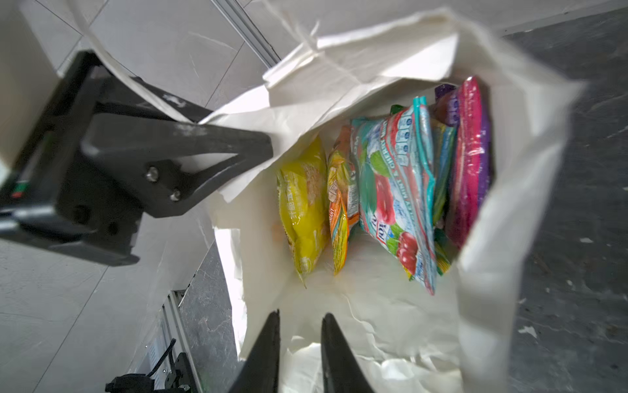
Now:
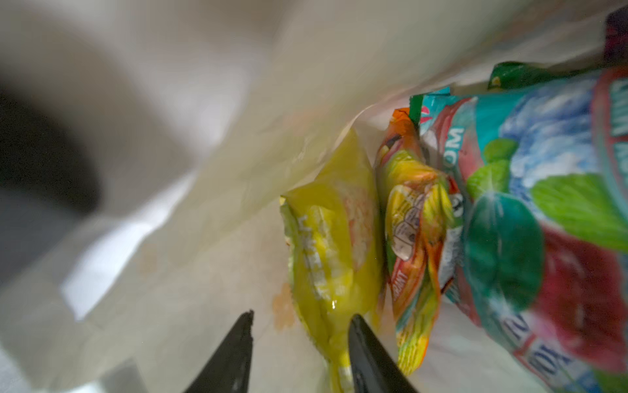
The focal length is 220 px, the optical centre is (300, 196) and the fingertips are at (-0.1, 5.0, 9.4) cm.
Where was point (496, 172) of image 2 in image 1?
[364, 154]
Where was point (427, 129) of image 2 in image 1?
[351, 137]
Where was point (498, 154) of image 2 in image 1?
[364, 146]
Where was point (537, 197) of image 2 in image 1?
[371, 161]
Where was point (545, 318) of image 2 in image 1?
[378, 211]
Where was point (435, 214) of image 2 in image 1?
[342, 177]
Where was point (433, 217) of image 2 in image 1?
[341, 179]
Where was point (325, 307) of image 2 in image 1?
[293, 222]
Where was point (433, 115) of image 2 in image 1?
[354, 129]
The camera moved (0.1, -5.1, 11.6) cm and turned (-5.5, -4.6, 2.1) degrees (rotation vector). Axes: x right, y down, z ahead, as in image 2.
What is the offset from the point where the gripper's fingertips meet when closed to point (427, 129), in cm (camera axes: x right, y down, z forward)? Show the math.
Same point in image 1: (351, 137)
Lens distortion: small
Corrected for the turn = (351, 137) rotated by (5.5, 4.6, -2.1) degrees = (369, 110)
Disparity in x = 369 − 427 = -58 px
Pixels from centre = 369 − 300 = 69 px
Depth = (focal length × move right − pixels from centre × move ahead) / disparity = (220 × 0.1 − 69 × 11.6) / (-58) = (22 − 800.4) / (-58) = -778.4 / (-58) = 13.4 cm
Right of the camera ≈ 7.7 cm
Down from the camera ≈ -3.8 cm
Offset = (right, down, depth) − fingertips = (7.7, -3.8, 13.4) − (-0.1, 5.0, 9.4) = (7.8, -8.8, 4.0) cm
Between the fingers? no
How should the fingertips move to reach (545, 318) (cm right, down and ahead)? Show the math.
Same point in image 1: (378, 211)
Lens distortion: small
Corrected for the turn = (378, 211) rotated by (5.5, 4.6, -2.1) degrees = (399, 187)
Disparity in x = 399 − 545 = -146 px
Pixels from centre = 399 − 300 = 99 px
Depth = (focal length × move right − pixels from centre × move ahead) / disparity = (220 × 0.1 − 99 × 11.6) / (-146) = (22 − 1148.4) / (-146) = -1126.4 / (-146) = 7.7 cm
Right of the camera ≈ 8.7 cm
Down from the camera ≈ 4.0 cm
Offset = (right, down, depth) − fingertips = (8.7, 4.0, 7.7) − (-0.1, 5.0, 9.4) = (8.8, -1.0, -1.7) cm
Between the fingers? no
